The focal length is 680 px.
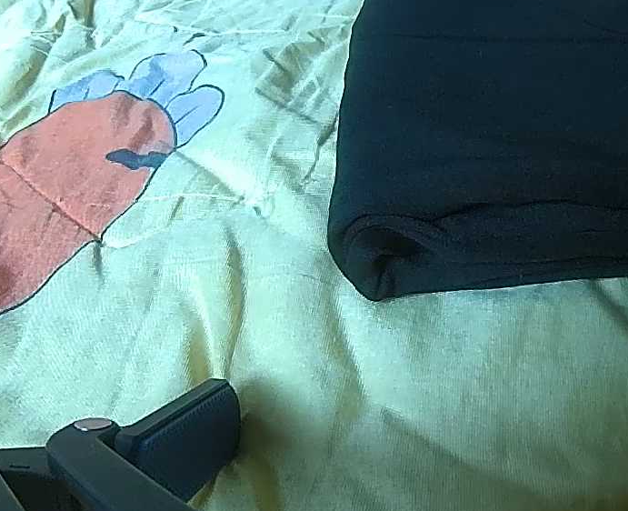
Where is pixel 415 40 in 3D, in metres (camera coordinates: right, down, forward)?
(0.036, -0.079, 0.240)

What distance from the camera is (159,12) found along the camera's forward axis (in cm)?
36.5

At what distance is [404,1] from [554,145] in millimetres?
123

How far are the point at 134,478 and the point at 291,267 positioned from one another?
0.347 feet

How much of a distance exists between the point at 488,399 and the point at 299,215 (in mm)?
85

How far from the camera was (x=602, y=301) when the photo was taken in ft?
0.526

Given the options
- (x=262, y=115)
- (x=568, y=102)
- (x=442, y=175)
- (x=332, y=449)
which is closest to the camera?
(x=332, y=449)

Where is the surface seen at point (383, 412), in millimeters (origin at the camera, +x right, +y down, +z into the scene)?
(15, 35, 149)

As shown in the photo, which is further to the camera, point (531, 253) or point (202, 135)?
point (202, 135)

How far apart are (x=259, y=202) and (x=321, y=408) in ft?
0.269

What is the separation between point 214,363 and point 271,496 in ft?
0.136

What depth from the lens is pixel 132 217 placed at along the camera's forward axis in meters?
0.219

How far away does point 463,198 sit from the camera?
0.162m

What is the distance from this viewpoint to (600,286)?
0.540 feet

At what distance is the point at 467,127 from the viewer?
185 mm

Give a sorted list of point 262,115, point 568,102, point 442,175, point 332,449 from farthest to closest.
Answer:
point 262,115, point 568,102, point 442,175, point 332,449

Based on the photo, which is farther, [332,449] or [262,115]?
[262,115]

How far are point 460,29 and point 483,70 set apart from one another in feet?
0.111

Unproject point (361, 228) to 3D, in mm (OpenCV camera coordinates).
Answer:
(11, -7, 165)

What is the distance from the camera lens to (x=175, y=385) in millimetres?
164

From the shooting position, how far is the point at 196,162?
0.786 ft

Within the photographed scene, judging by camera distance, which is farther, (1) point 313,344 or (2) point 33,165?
(2) point 33,165

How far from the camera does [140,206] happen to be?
8.75 inches
